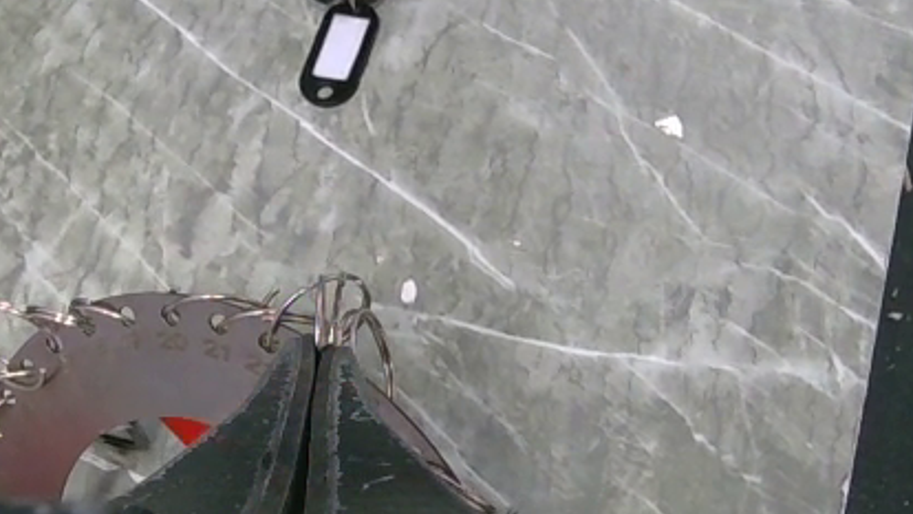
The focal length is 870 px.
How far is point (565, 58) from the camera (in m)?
0.311
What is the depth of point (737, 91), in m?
0.294
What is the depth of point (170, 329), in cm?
17.4
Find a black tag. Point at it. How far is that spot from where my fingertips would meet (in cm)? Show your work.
Where the fingertips would meet: pixel (322, 366), depth ~ 14.9 cm
Black tag: pixel (347, 36), depth ~ 32.6 cm
Ahead = object depth - fingertip depth = 32.6 - 14.9 = 17.7 cm
Right of the fingertips ~ 0.2 cm
Down from the fingertips ~ -10.3 cm
Distance = sqrt(ahead**2 + right**2 + down**2) = sqrt(17.7**2 + 0.2**2 + (-10.3)**2) = 20.5 cm
